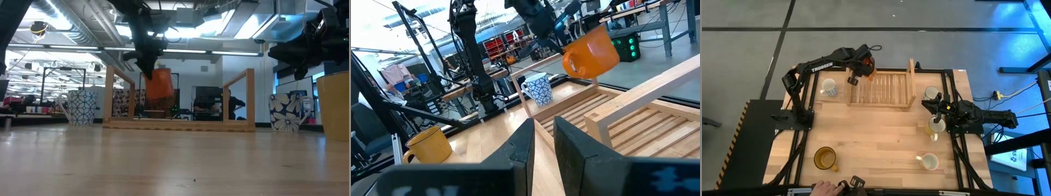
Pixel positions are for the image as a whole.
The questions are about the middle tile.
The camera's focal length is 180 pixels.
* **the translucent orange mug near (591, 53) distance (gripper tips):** 343 millimeters
